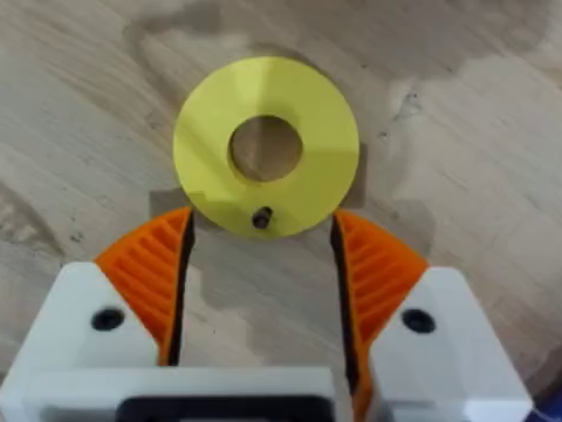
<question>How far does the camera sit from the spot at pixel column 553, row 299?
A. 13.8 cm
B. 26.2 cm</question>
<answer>B</answer>
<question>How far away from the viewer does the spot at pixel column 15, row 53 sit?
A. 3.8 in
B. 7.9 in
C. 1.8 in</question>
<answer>B</answer>
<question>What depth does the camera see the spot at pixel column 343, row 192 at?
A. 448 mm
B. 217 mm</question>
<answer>B</answer>
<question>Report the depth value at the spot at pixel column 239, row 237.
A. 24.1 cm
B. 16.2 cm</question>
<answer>A</answer>
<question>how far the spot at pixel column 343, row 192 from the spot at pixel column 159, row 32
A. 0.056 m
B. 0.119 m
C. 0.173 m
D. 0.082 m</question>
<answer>B</answer>
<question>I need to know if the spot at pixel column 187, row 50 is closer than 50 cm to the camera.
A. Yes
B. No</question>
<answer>A</answer>
